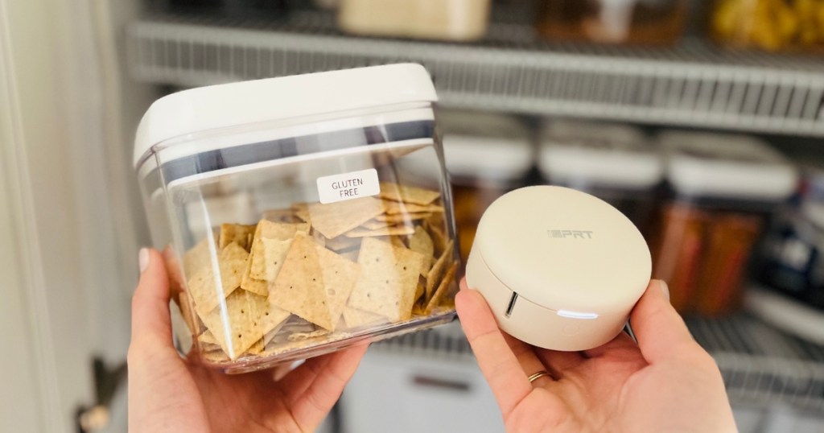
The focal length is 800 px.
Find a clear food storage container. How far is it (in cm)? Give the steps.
Position in the image: (301, 212)
Endpoints: (150, 220), (449, 205)
Size in pixels = sqrt((449 - 150)^2 + (220 - 205)^2) = 299 px
Real size: about 15.7 cm
Distance = focal length * real size / size in pixels = 800 * 15.7 / 299 = 42.0 cm
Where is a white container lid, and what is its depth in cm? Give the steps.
Position in the image: (279, 101)
Endpoints: (138, 125), (430, 78)
Size in pixels = sqrt((430 - 138)^2 + (125 - 78)^2) = 296 px
Real size: about 14.8 cm
Distance = focal length * real size / size in pixels = 800 * 14.8 / 296 = 40.0 cm
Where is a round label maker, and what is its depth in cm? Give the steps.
Position in the image: (558, 267)
Endpoints: (476, 234), (638, 298)
Size in pixels = sqrt((638 - 476)^2 + (298 - 234)^2) = 174 px
Real size: about 9.0 cm
Distance = focal length * real size / size in pixels = 800 * 9.0 / 174 = 41.4 cm
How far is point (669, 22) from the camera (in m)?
0.59
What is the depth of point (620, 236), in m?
0.43
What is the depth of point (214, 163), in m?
0.41
